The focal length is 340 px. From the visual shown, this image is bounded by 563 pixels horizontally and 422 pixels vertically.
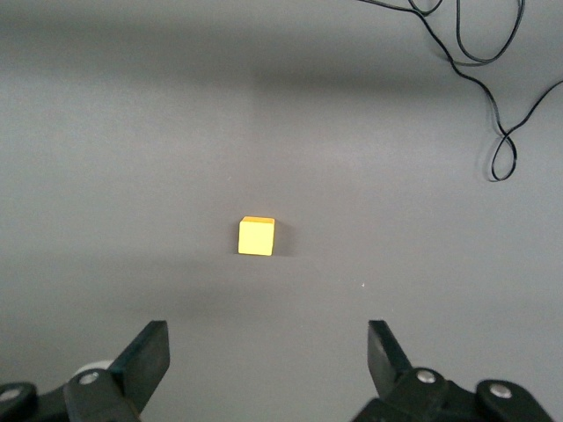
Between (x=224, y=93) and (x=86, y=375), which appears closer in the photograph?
(x=86, y=375)

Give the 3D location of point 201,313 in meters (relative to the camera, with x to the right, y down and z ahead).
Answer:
(-0.143, 0.175, 0.587)

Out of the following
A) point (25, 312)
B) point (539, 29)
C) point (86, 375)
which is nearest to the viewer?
point (86, 375)

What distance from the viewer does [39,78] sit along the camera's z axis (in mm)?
537

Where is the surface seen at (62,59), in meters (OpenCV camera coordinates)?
(-0.350, -0.242, 0.533)

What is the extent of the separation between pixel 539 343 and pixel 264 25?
2.333 ft

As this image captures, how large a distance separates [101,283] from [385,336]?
57.5cm

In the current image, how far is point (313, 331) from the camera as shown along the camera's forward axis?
23.23 inches

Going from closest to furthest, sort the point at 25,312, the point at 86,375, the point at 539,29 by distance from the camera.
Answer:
1. the point at 86,375
2. the point at 539,29
3. the point at 25,312

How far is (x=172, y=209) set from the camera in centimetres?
56.4

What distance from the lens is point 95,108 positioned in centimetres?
54.3

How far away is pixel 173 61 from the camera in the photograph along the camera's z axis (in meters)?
0.53

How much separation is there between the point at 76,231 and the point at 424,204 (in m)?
0.58

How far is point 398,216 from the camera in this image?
56.4 centimetres

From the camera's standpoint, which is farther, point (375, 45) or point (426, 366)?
point (426, 366)

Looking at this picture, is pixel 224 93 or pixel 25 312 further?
pixel 25 312

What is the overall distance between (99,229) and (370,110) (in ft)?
1.60

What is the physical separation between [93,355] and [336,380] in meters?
0.43

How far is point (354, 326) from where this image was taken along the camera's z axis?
0.59 meters

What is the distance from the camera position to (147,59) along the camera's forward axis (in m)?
0.53

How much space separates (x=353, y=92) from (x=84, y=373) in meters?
0.53

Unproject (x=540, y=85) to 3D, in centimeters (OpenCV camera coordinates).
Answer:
(40.9, -20.2, 53.8)

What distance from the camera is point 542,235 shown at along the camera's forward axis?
56.7cm
